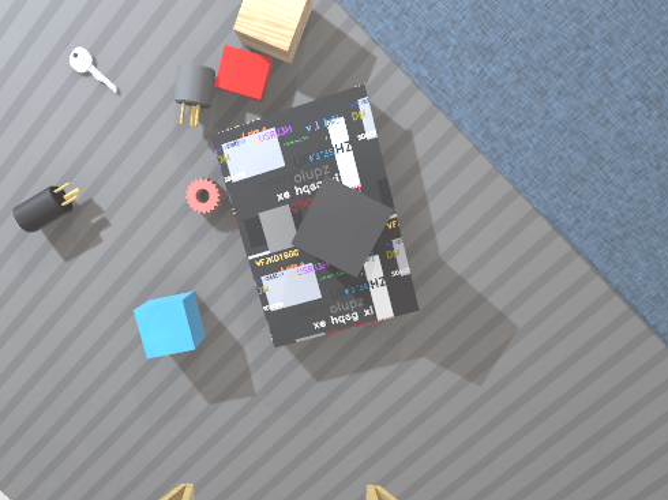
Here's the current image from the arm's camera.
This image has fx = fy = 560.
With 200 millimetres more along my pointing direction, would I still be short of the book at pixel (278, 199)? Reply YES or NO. YES
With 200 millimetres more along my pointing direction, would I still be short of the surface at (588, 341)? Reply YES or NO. YES
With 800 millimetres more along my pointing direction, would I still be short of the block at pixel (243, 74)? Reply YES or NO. NO
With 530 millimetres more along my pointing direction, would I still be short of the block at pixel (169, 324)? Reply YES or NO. NO
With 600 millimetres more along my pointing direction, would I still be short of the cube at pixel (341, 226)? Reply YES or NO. NO
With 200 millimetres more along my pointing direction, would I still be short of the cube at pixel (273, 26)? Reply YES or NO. YES
